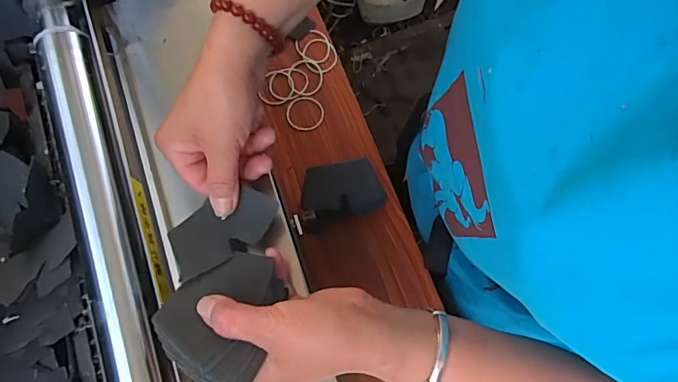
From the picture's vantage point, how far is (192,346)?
0.291 metres

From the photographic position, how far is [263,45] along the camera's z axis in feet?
1.073

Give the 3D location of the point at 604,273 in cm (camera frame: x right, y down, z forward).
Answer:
(11.1, 3.5, 20.0)

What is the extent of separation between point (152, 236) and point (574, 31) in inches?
12.13

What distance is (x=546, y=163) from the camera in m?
0.210

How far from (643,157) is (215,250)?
274mm

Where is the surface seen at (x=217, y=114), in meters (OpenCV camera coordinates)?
(-0.081, -0.051, 0.321)

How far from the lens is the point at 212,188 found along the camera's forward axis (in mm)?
348

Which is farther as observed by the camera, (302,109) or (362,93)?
(362,93)

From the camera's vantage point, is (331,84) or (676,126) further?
(331,84)

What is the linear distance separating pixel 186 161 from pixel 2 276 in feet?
0.735

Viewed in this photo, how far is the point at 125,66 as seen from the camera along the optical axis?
0.435 metres

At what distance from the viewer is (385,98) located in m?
1.360

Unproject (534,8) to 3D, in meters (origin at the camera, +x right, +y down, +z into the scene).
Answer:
(0.088, -0.082, 0.215)

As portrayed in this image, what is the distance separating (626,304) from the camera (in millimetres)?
198

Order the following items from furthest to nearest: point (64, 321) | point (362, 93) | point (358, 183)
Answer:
point (362, 93) > point (358, 183) > point (64, 321)

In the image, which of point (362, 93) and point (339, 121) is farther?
point (362, 93)

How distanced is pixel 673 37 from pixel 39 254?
0.454 metres

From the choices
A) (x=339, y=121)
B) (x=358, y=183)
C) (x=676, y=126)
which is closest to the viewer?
(x=676, y=126)

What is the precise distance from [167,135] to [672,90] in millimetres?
290

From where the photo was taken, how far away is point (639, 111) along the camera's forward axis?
0.177 meters

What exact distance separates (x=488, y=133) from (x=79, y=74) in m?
0.327

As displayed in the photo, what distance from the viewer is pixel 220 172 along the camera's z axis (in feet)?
1.110
